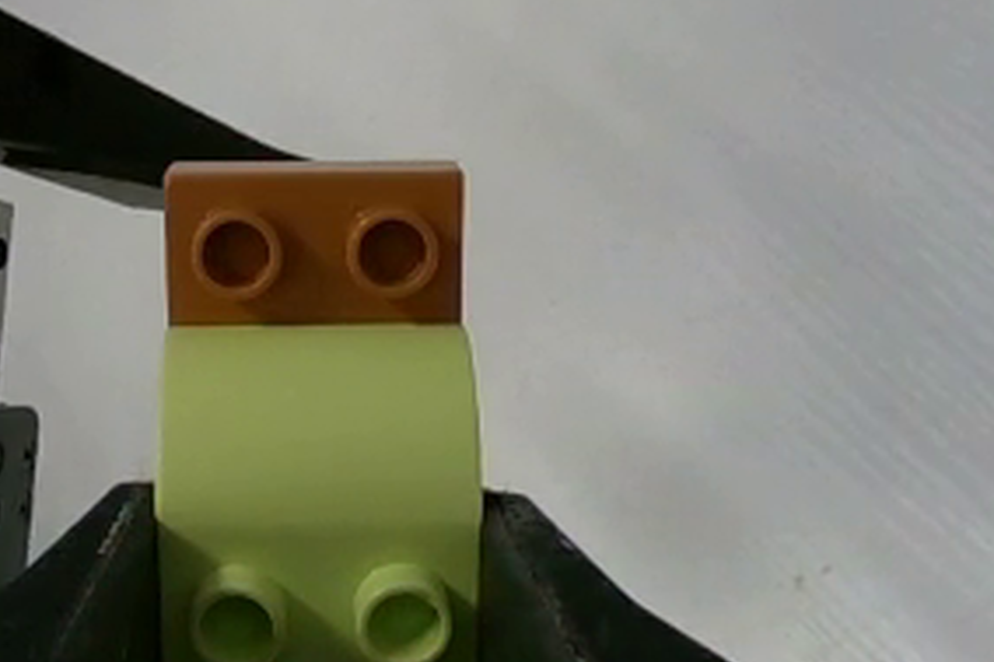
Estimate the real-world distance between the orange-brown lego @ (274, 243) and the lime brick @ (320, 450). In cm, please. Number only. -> 2.3
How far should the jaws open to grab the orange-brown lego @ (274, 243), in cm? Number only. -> 1.7
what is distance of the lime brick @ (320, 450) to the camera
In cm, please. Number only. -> 13.3
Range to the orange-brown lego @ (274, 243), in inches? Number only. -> 5.6
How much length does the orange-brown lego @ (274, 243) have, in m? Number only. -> 0.031
